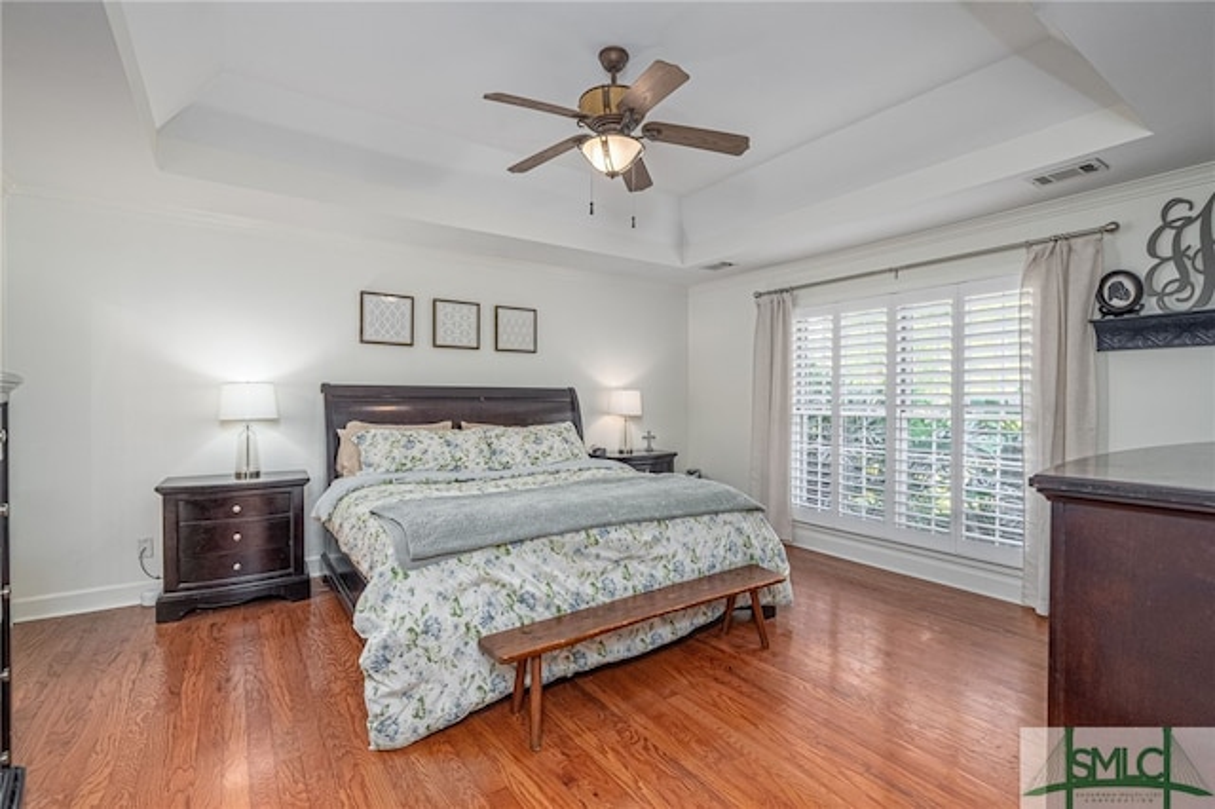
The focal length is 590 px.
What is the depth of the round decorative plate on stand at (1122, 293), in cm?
328.1
